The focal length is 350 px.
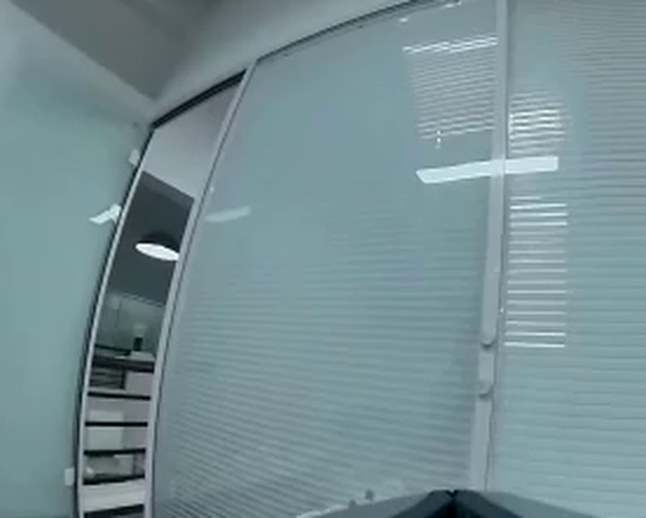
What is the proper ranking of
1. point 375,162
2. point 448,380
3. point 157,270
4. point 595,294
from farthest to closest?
point 157,270 → point 375,162 → point 448,380 → point 595,294

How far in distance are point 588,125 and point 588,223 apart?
0.269 m

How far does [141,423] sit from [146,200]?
4.555 ft

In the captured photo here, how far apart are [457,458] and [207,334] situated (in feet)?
2.847

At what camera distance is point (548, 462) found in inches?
18.68

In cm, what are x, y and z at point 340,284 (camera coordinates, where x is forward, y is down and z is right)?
(90.0, 6.4, 4.2)

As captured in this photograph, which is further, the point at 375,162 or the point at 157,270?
the point at 157,270

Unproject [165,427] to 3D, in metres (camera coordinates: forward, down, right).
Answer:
(1.172, 0.549, -0.577)

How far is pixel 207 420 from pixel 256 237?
57.6 centimetres

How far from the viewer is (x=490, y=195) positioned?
2.395 ft

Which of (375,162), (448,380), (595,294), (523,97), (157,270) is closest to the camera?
(595,294)

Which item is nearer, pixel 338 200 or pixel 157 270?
pixel 338 200

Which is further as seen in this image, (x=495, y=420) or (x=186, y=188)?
(x=186, y=188)

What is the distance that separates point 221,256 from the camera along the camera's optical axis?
1249mm

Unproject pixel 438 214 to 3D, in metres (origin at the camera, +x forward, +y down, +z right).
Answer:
(0.802, -0.110, 0.263)

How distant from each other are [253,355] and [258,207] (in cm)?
47.9

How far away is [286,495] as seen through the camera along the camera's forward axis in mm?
795

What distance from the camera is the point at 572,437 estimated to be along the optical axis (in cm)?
46.5

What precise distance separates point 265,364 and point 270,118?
3.007 ft

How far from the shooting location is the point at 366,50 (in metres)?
1.230

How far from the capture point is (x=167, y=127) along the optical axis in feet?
7.170

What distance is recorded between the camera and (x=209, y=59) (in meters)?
2.034

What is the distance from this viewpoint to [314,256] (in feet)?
3.239
